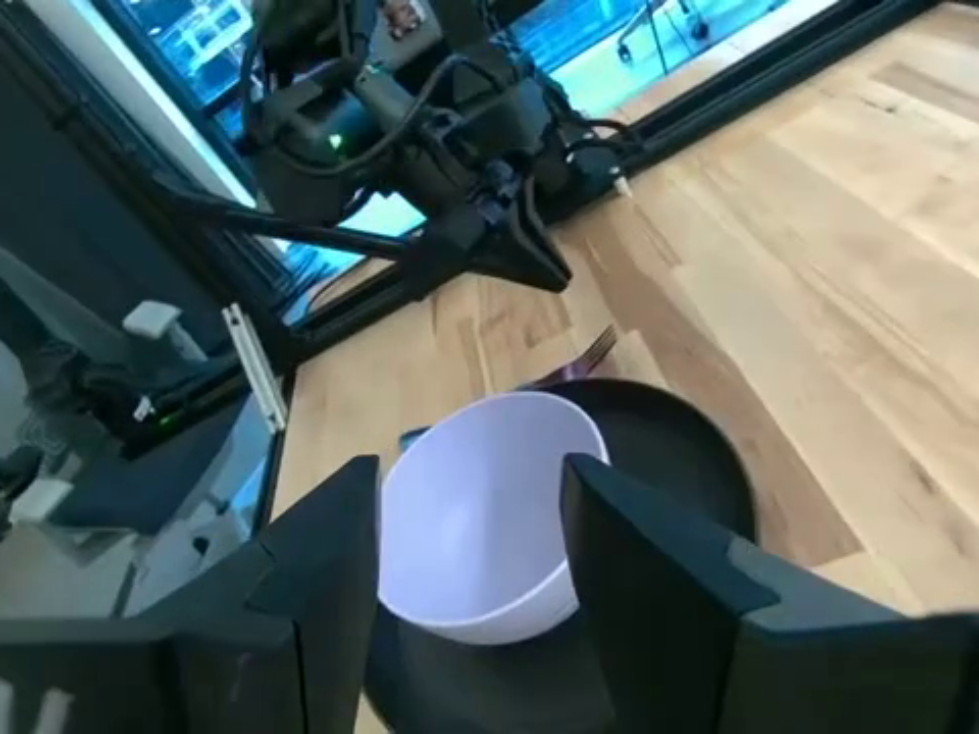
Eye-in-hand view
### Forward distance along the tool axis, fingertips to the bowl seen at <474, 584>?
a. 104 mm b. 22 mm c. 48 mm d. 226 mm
d. 226 mm

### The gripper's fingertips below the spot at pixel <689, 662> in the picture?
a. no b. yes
a. no

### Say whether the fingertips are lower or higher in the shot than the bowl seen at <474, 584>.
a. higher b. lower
a. higher

